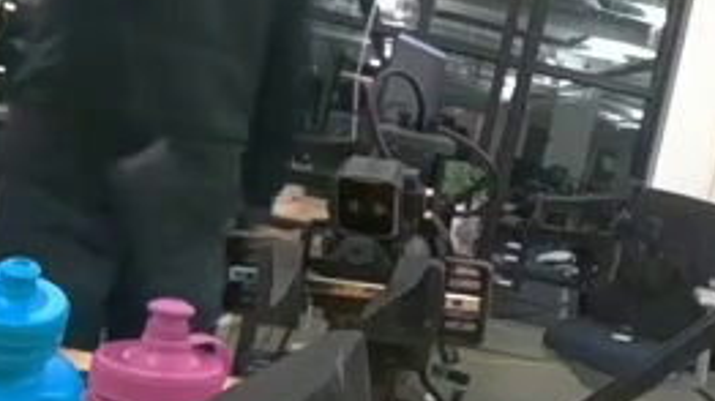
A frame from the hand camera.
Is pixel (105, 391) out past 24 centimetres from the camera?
yes

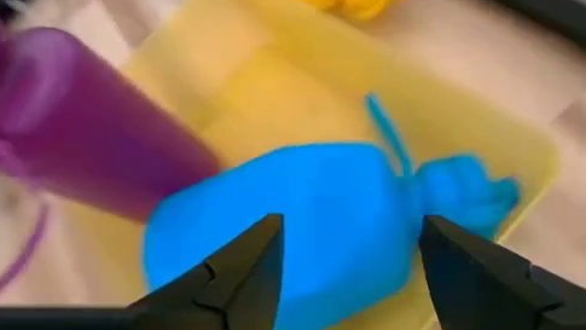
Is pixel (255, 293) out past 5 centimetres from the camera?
yes

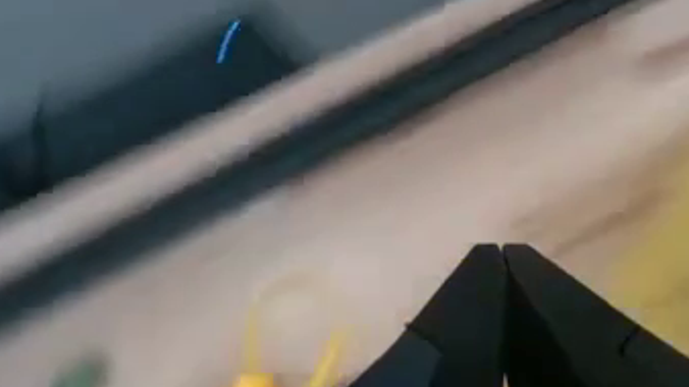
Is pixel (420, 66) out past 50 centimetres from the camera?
no

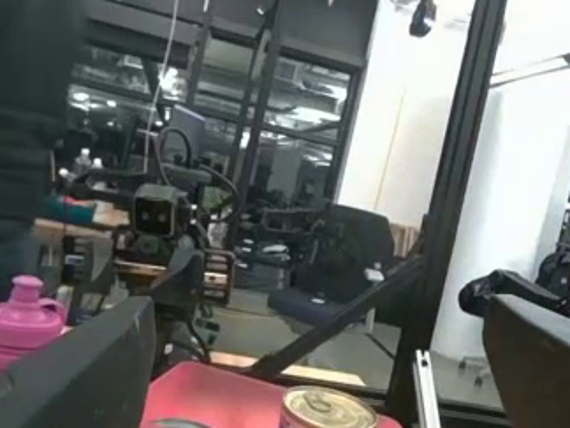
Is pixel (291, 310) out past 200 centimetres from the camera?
yes

